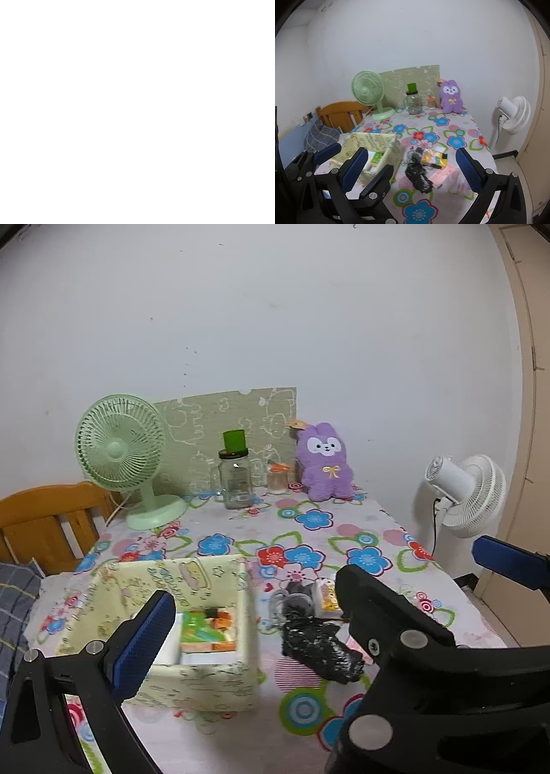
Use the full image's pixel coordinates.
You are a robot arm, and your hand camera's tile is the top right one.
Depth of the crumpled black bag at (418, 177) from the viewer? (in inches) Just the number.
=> 10
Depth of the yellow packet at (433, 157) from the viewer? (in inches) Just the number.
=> 11
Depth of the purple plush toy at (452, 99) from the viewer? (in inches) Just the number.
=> 23
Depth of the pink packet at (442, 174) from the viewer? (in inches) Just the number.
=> 10
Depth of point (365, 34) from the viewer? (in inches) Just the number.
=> 22
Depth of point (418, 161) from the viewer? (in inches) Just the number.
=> 12
